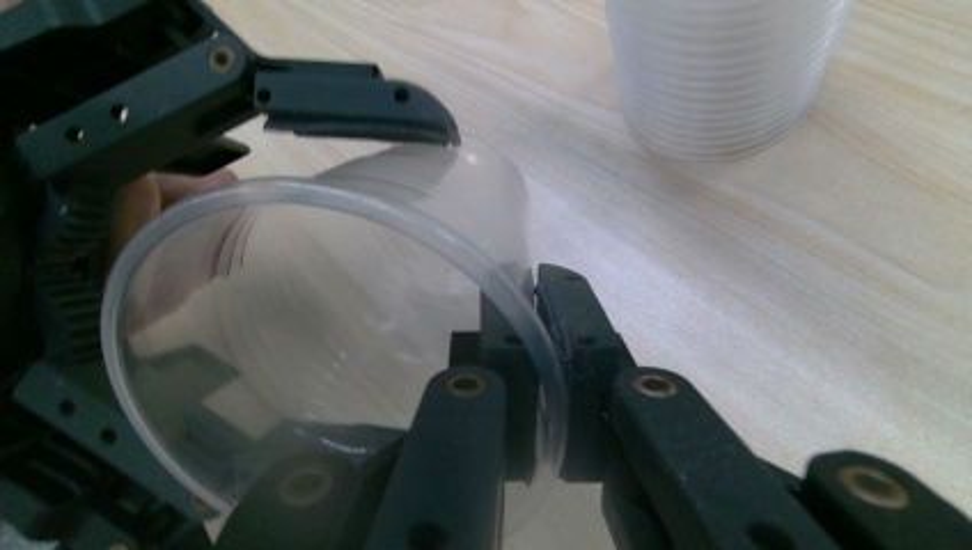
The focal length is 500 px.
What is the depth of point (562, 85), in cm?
21.8
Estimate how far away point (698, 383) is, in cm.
15.7
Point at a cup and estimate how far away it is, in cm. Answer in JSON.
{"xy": [720, 63], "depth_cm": 14.2}
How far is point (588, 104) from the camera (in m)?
0.210
